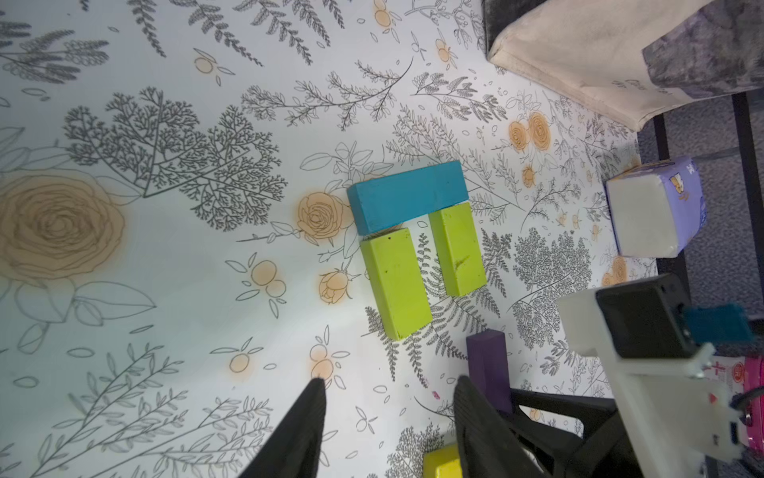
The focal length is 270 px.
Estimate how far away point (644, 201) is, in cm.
31.8
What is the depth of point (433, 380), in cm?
18.9
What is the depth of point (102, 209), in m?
0.112
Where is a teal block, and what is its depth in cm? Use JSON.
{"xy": [407, 196], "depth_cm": 17.4}
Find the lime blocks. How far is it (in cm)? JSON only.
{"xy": [394, 281], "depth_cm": 16.3}
